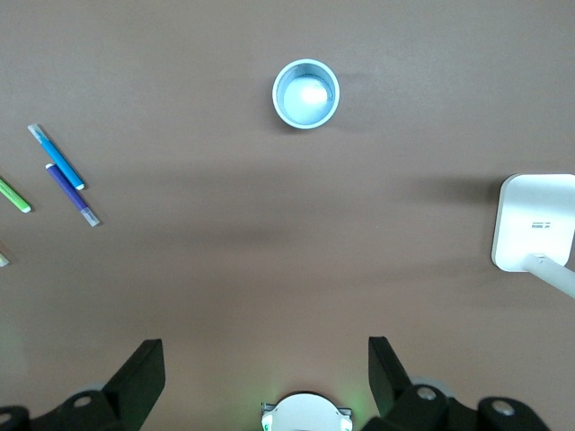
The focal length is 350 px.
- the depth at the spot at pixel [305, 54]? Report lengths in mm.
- approximately 540 mm
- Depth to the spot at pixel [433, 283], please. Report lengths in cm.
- approximately 62.7 cm
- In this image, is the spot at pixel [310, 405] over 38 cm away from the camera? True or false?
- true
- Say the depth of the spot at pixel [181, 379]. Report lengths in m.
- approximately 0.730 m
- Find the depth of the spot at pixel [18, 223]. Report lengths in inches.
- approximately 25.8 in
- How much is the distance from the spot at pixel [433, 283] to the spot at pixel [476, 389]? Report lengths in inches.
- approximately 9.9 in
